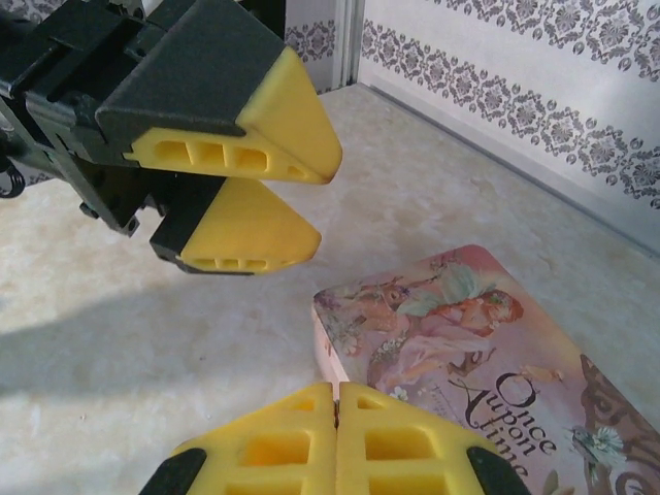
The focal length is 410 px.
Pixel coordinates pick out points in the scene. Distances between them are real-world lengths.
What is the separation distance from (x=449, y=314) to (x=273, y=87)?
0.860ft

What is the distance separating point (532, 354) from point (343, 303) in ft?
0.49

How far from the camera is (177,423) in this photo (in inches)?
13.59

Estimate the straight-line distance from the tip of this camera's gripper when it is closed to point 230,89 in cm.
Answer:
8.8

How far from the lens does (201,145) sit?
119 millimetres

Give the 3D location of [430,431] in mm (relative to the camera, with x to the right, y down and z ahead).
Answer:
(17, 31, 69)

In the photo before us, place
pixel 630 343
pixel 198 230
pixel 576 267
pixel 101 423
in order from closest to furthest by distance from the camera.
1. pixel 198 230
2. pixel 101 423
3. pixel 630 343
4. pixel 576 267

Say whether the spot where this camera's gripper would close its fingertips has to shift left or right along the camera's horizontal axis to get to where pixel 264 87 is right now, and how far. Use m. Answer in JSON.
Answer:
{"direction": "left", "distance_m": 0.019}

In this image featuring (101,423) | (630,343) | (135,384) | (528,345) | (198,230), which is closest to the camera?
(198,230)

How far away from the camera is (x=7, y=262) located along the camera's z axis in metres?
0.46

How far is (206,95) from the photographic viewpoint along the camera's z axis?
0.11 meters

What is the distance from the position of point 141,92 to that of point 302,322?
1.101 ft

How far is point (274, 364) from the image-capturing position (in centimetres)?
38.7

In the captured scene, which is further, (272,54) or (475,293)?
(475,293)

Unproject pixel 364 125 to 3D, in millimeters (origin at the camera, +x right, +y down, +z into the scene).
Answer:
(60, -220, 704)

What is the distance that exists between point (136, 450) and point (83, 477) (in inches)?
1.60

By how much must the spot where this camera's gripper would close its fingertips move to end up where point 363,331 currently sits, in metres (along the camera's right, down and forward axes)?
(0.025, 0.027, 0.224)

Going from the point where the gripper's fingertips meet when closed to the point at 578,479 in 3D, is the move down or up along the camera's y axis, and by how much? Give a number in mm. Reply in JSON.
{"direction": "down", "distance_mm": 106}

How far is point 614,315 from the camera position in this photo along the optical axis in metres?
0.44

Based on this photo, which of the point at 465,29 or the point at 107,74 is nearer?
the point at 107,74

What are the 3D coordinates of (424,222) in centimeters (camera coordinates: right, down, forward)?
(12.4, -3.9, 53.5)

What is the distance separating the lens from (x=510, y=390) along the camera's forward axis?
0.29 metres

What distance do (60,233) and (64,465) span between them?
288 mm

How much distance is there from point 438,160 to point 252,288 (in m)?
0.37

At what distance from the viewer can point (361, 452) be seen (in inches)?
2.50

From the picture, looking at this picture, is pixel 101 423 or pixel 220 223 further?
pixel 101 423

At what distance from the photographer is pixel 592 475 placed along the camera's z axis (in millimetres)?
250
